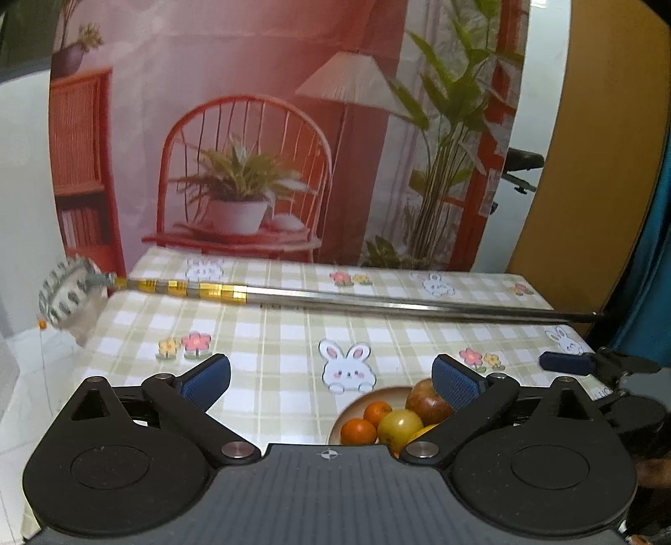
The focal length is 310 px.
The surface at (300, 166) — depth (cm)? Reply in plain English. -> From the lens, the surface at (300, 166) is about 66.5 centimetres away.
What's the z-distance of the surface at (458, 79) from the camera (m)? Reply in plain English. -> The depth of the surface at (458, 79) is 0.600 metres.
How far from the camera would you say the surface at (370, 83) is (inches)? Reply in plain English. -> From where the picture was taken, the surface at (370, 83) is about 23.0 inches away.
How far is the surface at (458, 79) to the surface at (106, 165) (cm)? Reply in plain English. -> The real-world distance between the surface at (458, 79) and the surface at (106, 165) is approximately 85.7 centimetres.
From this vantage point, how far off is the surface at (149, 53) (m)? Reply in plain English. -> From where the picture was taken, the surface at (149, 53) is about 0.444 metres away.
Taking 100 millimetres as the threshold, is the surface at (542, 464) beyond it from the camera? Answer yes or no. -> no
